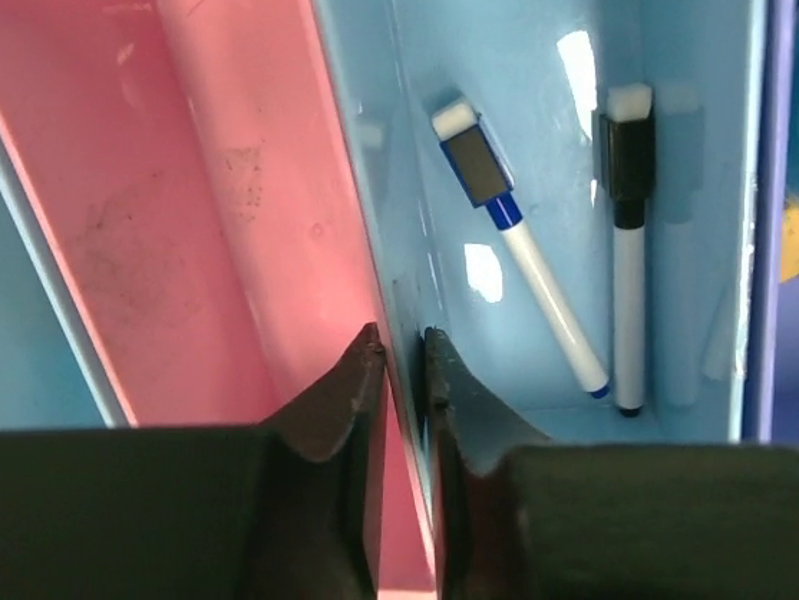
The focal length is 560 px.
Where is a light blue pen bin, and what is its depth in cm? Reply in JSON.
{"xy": [527, 12], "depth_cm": 15.4}
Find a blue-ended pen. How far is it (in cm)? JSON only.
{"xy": [458, 127], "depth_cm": 15.9}
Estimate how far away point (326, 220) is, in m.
0.19
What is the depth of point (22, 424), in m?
0.19
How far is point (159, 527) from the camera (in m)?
0.03
